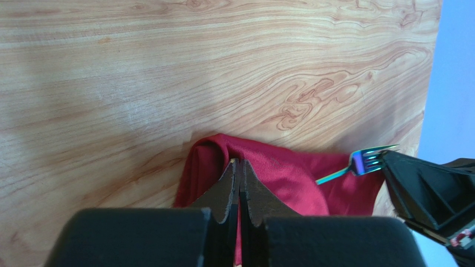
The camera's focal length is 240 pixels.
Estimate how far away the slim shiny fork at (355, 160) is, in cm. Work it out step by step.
Physical size ~ 2.3 cm
Edge pixels: (354, 151), (359, 175)
Size in the image = sqrt((359 - 354)**2 + (175 - 151)**2) = 25 px
Distance from the camera = focal length * physical size / size in the image = 240 * 2.3 / 25 = 22.1 cm
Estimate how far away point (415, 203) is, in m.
0.224
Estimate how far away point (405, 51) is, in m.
0.331
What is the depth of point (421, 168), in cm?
23.2
